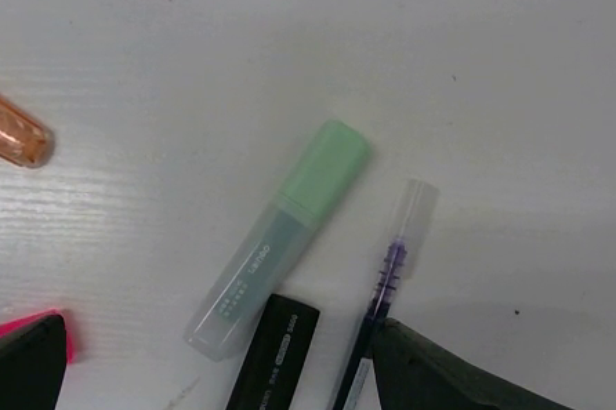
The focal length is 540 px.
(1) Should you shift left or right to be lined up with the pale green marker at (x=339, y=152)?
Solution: Right.
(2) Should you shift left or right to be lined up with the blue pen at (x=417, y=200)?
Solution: Right.
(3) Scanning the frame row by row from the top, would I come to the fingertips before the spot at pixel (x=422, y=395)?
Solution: Yes.
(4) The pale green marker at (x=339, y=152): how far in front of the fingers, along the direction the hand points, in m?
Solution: 0.103 m.
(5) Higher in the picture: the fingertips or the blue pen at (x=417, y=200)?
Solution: The blue pen at (x=417, y=200).
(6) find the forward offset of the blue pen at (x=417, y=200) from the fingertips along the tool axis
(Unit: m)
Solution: 0.100 m.
